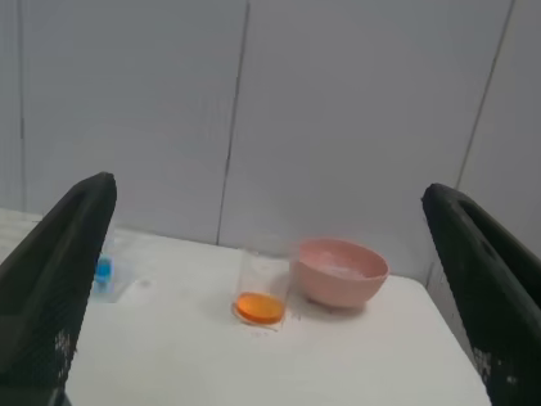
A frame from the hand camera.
* **point [41, 17]/point [166, 380] closer to camera:** Point [166, 380].
* **depth reading for point [195, 389]:** 434 millimeters.
* **lens-to-point [321, 64] distance:** 704 millimeters.
* **point [211, 43] z-depth:** 698 millimeters.
